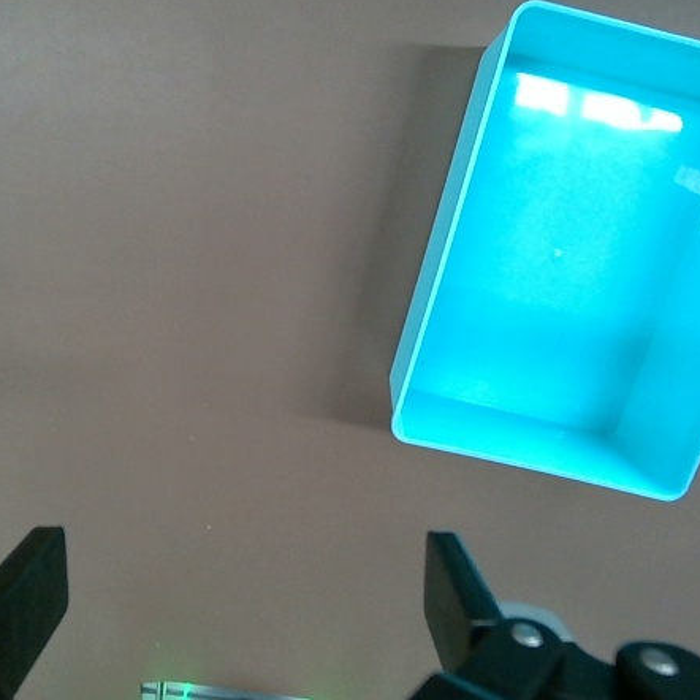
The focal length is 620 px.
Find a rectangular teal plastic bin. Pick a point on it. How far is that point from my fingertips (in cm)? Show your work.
Where the fingertips would meet: at (251, 545), depth ~ 16.4 cm
Rectangular teal plastic bin: at (610, 249), depth ~ 52.9 cm
Forward = object depth - fingertip depth = 52.9 - 16.4 = 36.5 cm
Right of the fingertips ~ 28.7 cm
Down from the fingertips ~ -12.3 cm
Straight-line distance = sqrt(forward**2 + right**2 + down**2) = sqrt(36.5**2 + 28.7**2 + (-12.3)**2) = 48.0 cm
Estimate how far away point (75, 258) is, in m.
0.547
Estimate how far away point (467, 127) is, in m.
0.468
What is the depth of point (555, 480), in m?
0.587
